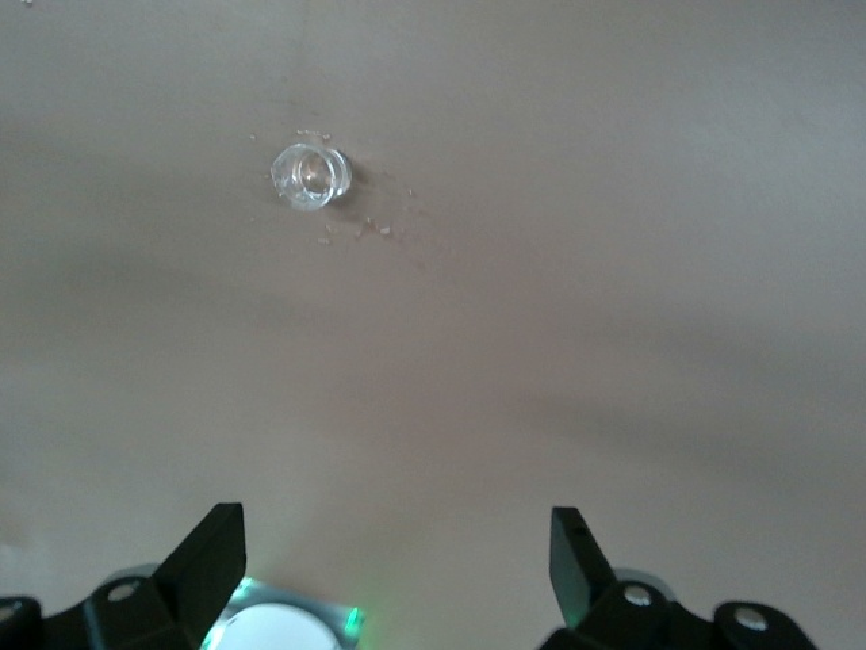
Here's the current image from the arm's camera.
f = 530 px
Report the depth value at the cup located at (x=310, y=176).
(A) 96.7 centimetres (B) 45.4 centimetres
(B)
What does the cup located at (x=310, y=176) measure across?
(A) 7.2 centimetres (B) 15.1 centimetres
(A)
